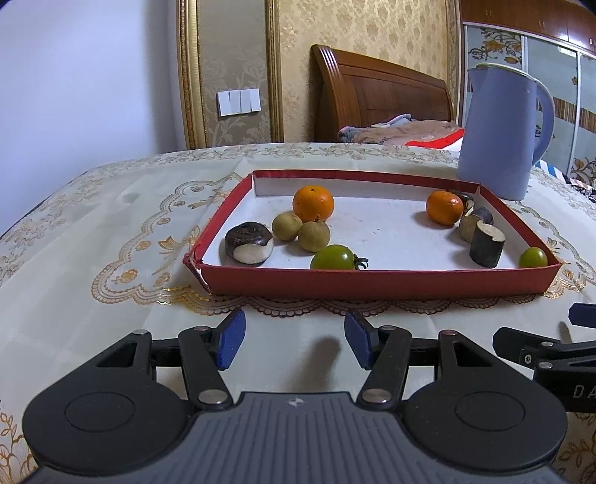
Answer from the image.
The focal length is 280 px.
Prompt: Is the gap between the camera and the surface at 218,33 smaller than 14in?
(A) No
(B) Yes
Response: (A)

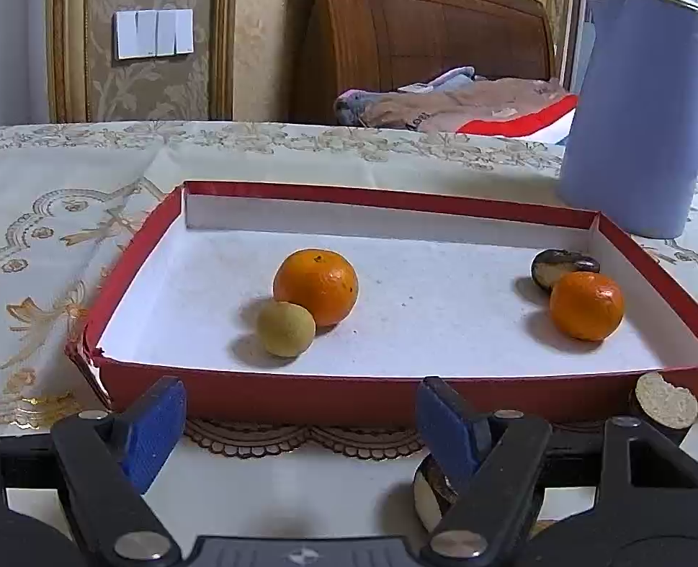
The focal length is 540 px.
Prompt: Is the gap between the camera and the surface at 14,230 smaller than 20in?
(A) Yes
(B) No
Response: (A)

